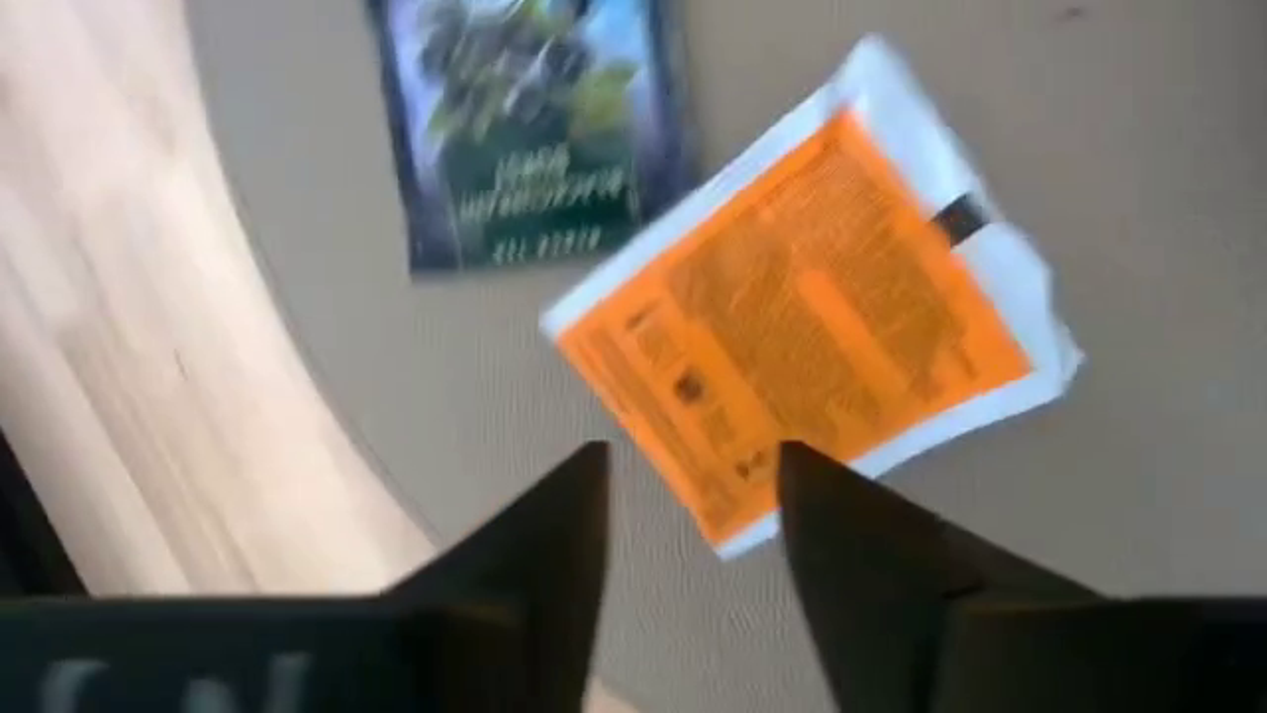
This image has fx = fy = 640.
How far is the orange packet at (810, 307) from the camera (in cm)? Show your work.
Real size ≈ 6.4 cm
Opposite edges: (711, 180), (924, 451)
Apparent size = √((924 − 711)² + (451 − 180)²) = 345 px
Distance from the camera = focal length × real size ÷ apparent size = 640 × 6.4 ÷ 345 = 11.9 cm
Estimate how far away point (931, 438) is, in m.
0.118
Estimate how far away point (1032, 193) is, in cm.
11.1
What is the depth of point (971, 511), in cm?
12.4
